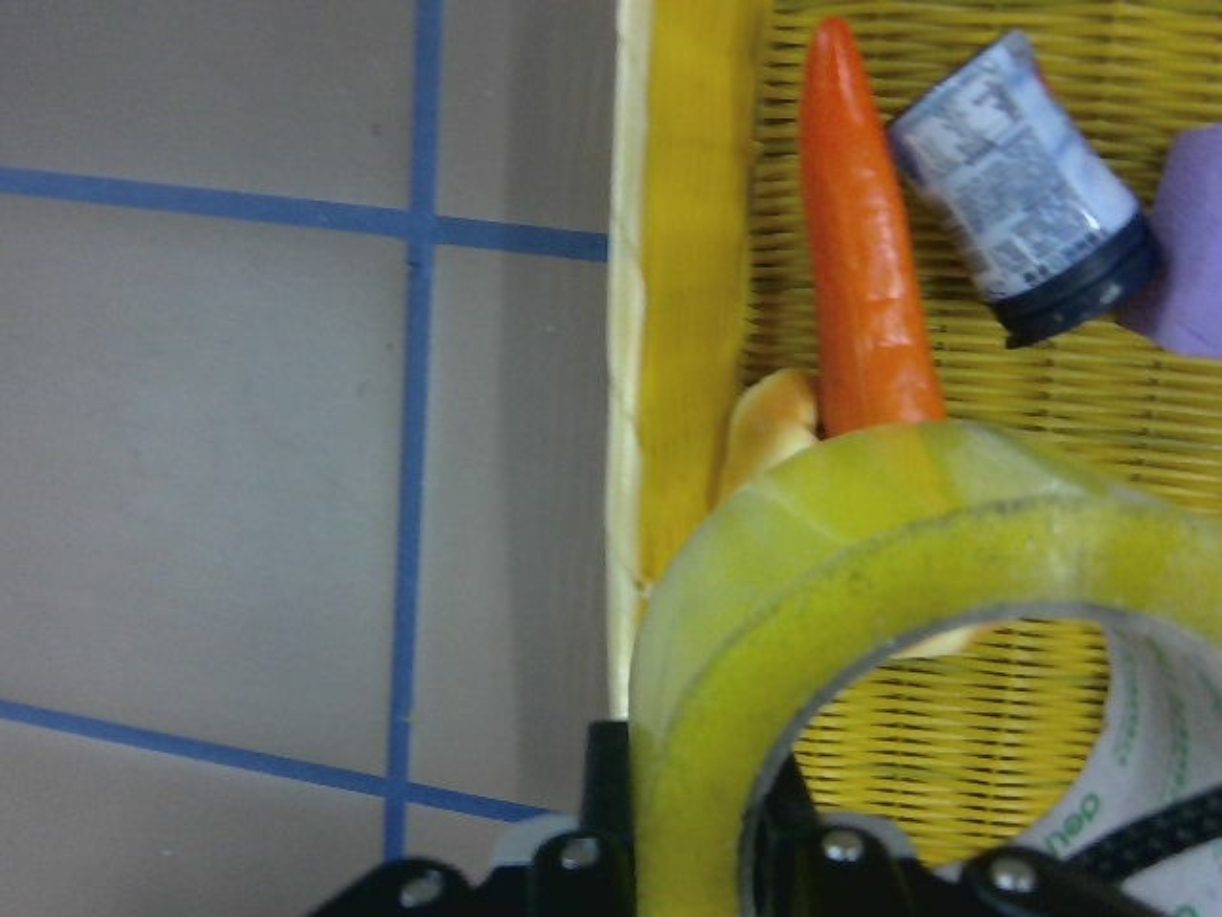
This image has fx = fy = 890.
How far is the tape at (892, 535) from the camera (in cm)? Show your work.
True size ≈ 7.9 cm
Edge pixels: (635, 763), (1119, 487)
Size in pixels = √((1119 − 635)² + (763 − 487)²) = 557 px
Distance from the camera = focal length × true size ÷ size in pixels = 890 × 7.9 ÷ 557 = 12.6 cm
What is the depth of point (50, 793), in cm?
42.9
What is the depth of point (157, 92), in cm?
33.8
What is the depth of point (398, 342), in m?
0.348
